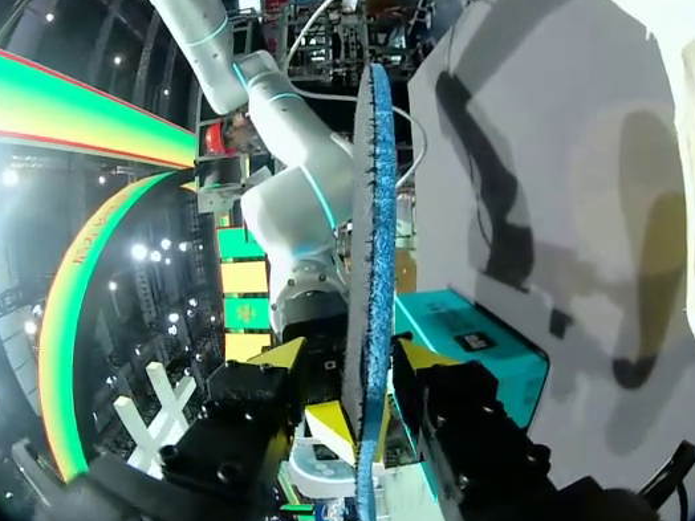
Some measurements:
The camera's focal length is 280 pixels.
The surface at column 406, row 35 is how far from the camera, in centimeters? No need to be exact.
209 cm.

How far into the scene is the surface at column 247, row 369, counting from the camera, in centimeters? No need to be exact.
8 cm.

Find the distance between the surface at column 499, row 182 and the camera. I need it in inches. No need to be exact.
16 in.

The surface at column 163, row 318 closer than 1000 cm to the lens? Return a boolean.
True

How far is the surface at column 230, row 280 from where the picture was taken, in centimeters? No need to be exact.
641 cm.

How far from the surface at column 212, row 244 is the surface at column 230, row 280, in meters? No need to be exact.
0.96 m.

